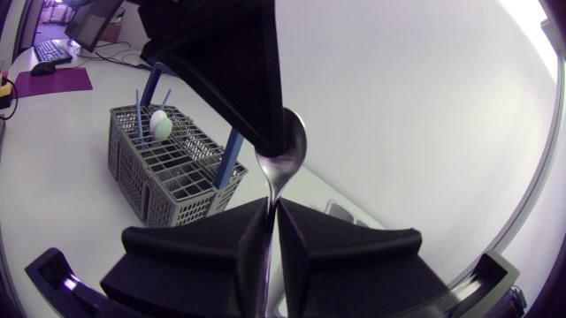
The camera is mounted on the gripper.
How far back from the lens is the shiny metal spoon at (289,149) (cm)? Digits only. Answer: 10.5
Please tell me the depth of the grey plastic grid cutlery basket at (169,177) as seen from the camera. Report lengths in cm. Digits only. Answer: 21.5
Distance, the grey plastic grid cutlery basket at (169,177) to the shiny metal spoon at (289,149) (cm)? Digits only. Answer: 17.7
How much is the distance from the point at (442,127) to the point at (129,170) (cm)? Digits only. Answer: 86.7
